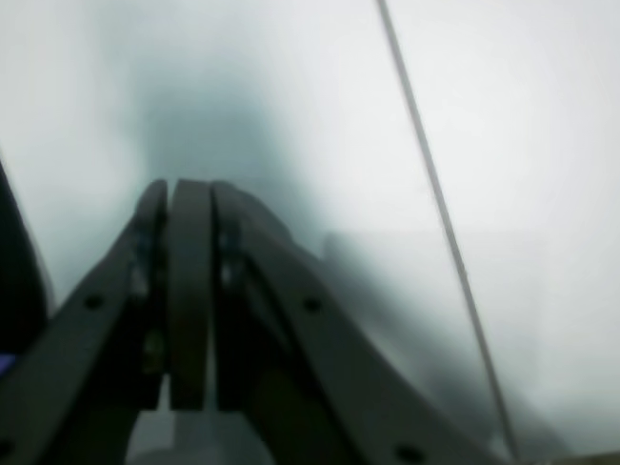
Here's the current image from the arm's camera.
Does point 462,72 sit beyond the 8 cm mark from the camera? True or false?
True
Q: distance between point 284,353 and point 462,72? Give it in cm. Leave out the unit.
9
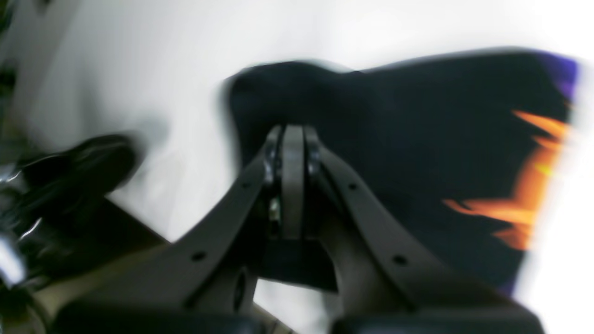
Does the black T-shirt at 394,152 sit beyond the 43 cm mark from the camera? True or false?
False
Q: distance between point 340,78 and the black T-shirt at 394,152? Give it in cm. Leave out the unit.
8
